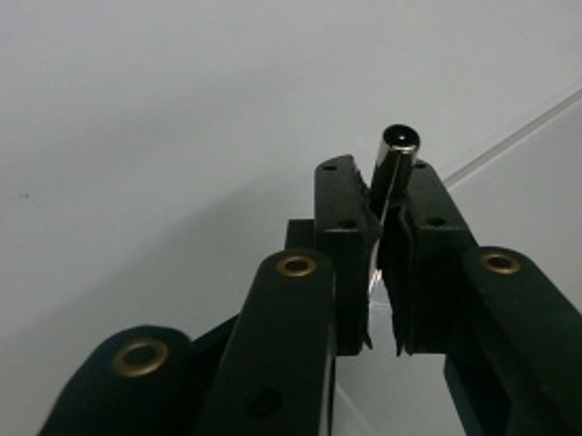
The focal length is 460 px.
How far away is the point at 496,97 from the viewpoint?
0.590ft

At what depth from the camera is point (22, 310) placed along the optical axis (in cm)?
10.8

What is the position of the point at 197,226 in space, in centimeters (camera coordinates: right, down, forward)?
(-2.5, 0.2, 12.6)

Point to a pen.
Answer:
[393, 169]

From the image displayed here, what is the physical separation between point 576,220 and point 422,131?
0.231 ft

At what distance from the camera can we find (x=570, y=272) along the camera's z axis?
0.505ft

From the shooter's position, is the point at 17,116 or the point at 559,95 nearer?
the point at 17,116

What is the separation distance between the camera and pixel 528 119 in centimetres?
18.1

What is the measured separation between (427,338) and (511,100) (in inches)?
5.47

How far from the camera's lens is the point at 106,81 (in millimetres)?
136

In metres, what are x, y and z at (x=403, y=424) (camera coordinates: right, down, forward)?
(0.030, 0.055, 0.118)

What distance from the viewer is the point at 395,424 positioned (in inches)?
4.64

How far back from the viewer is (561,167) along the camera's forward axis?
0.573ft

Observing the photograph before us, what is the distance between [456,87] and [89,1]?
0.429ft

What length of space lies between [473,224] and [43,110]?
13.3 centimetres

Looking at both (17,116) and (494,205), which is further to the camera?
(494,205)

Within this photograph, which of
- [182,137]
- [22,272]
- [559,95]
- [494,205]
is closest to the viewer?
[22,272]

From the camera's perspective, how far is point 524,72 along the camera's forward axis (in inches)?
7.56
